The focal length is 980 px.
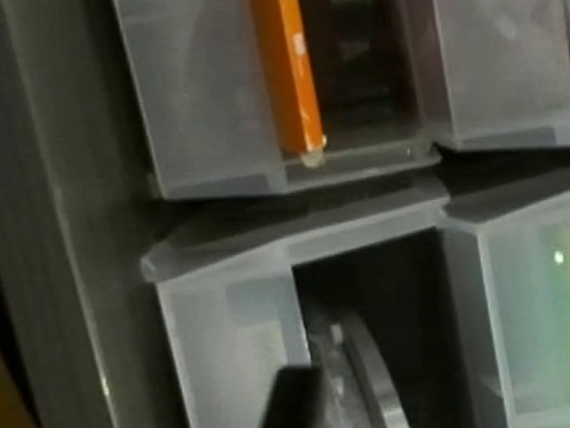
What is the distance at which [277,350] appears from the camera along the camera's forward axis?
368mm

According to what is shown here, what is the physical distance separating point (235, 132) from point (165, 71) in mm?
35

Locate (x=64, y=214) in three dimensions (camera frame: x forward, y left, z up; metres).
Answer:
(0.328, 0.070, -0.001)

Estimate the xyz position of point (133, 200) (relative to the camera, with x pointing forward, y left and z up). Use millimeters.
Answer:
(402, 59, 5)

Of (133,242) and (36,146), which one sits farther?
(133,242)

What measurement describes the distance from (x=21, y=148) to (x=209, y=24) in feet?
0.326

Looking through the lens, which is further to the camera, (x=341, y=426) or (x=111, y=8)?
(x=111, y=8)

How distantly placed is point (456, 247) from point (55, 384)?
15.4 cm

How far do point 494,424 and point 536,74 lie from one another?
140 mm

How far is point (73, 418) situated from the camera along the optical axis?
336 millimetres

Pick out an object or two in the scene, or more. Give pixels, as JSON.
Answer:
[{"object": "clear bin", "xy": [549, 351]}]

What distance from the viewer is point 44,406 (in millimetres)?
337

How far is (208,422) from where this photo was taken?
0.373m

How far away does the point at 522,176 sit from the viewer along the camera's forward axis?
40.2cm

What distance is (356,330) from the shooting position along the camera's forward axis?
1.337ft

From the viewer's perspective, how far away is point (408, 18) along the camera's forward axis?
16.34 inches

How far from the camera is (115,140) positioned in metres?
0.393
